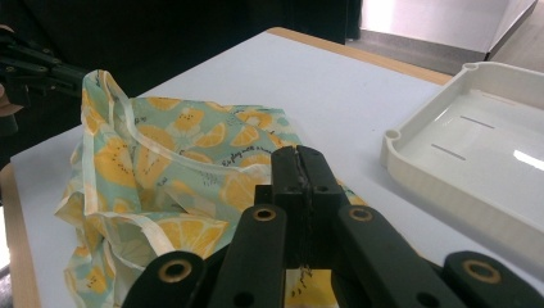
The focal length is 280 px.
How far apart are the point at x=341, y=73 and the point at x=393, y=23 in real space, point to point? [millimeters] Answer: roughly 1501 millimeters
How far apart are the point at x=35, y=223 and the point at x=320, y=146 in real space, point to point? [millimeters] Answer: roughly 338 millimeters
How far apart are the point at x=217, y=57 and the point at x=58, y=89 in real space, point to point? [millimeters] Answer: roughly 307 millimeters
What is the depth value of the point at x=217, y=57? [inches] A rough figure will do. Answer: Looks like 21 inches.
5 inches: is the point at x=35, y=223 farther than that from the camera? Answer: yes
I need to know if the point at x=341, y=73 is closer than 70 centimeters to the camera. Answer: yes
